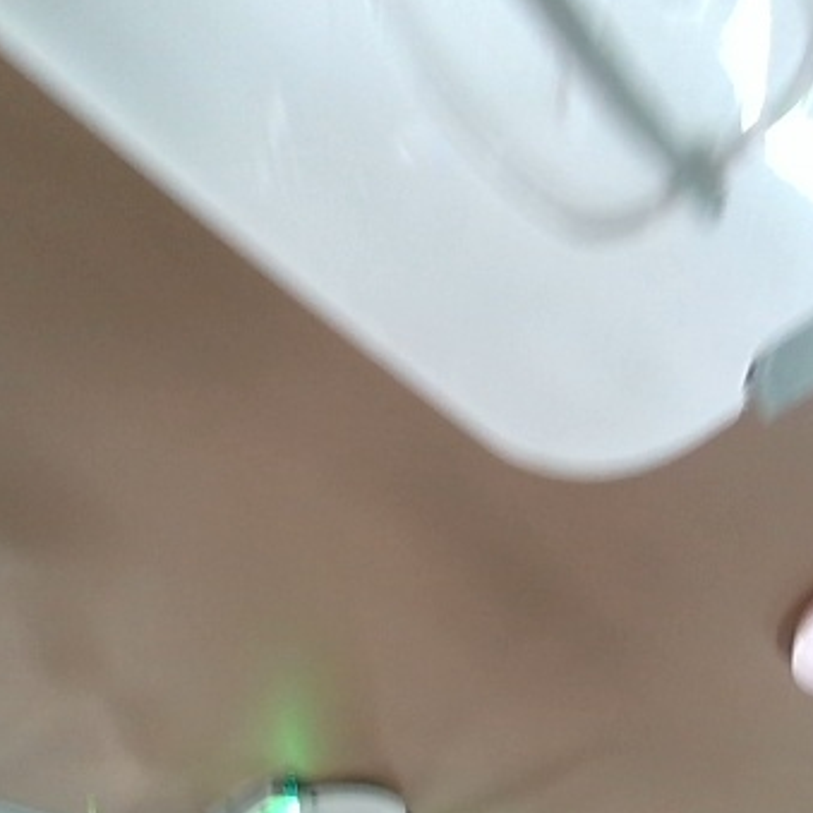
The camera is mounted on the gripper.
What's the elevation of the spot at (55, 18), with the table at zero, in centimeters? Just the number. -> 15.1
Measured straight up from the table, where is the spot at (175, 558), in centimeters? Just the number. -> 0.0
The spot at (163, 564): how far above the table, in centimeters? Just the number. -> 0.0
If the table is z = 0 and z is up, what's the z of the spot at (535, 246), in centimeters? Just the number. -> 15.5
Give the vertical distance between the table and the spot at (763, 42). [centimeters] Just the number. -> 15.4
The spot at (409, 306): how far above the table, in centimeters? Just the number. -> 15.4
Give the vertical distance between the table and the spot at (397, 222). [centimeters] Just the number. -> 15.4
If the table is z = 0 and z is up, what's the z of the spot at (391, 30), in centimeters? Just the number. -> 15.3
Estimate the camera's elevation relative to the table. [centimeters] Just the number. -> 40.7
